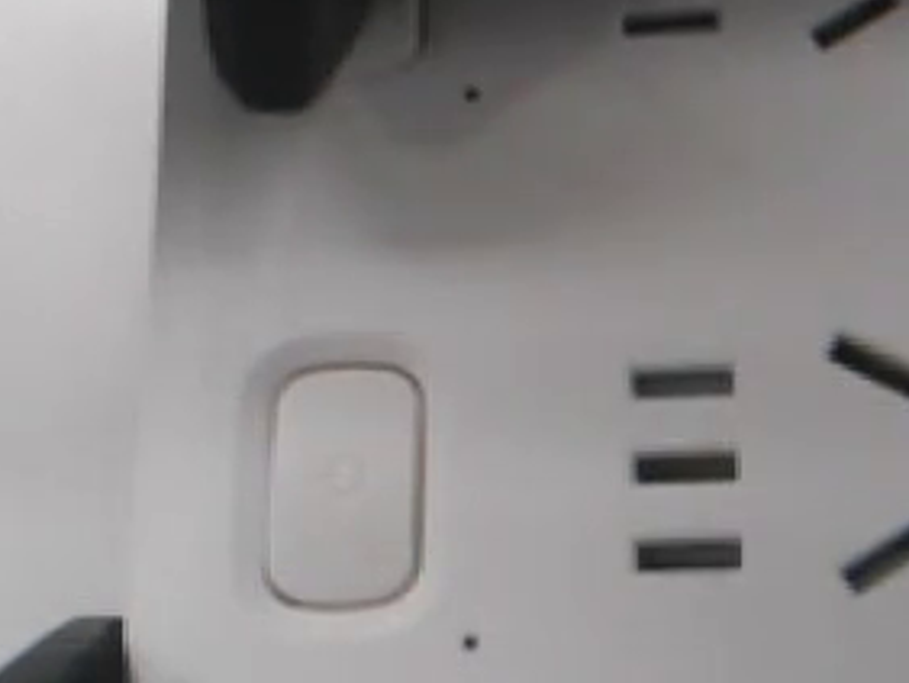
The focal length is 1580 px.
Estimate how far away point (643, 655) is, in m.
0.106
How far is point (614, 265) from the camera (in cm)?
11.4
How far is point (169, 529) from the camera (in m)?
0.111
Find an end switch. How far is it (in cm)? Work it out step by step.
Pixel: (343, 488)
Endpoints: (341, 611), (350, 366)
Apparent size = √((350 − 341)² + (611 − 366)²) = 245 px
True size ≈ 1.7 cm
Distance = focal length × true size ÷ apparent size = 1580 × 1.7 ÷ 245 = 11.0 cm
